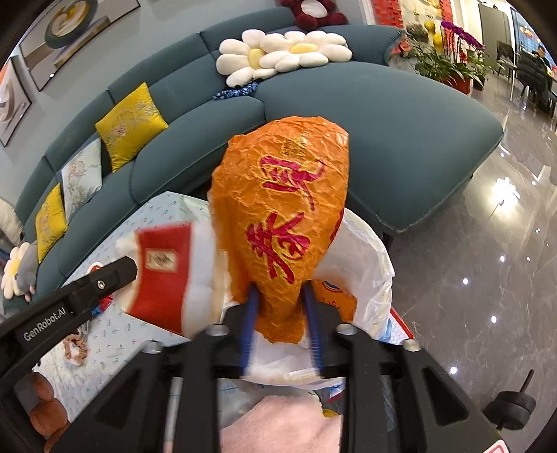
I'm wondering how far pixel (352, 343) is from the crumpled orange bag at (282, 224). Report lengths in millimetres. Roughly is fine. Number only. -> 63
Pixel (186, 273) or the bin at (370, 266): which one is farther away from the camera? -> bin at (370, 266)
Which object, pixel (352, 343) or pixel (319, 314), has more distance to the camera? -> pixel (319, 314)
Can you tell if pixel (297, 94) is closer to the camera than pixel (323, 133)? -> no
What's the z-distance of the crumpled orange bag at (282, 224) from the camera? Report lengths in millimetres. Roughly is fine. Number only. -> 107
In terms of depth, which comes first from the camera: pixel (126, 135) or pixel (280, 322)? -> pixel (280, 322)
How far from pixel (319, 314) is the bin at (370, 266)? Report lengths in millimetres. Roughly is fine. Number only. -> 197
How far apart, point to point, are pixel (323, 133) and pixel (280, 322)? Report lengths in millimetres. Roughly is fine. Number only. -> 113
